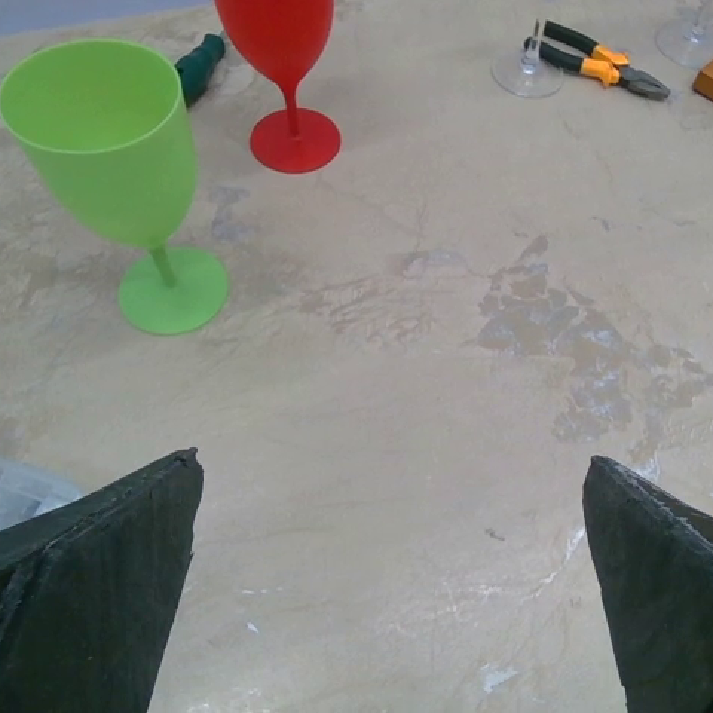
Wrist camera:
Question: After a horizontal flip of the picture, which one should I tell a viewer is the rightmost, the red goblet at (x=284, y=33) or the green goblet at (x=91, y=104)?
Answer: The green goblet.

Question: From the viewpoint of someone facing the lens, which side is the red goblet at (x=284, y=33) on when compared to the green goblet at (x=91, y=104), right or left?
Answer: Left.

